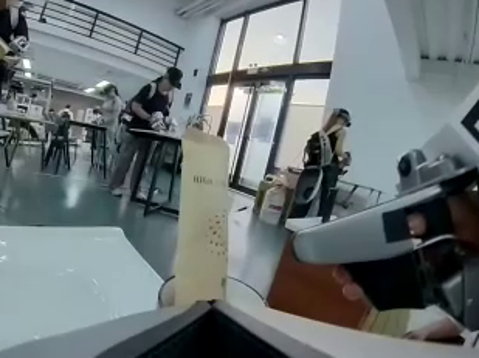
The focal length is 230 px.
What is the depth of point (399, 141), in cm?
258.6
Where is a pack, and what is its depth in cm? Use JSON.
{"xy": [203, 220], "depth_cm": 17.4}
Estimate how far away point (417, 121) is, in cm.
241.5
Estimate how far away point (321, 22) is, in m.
3.722
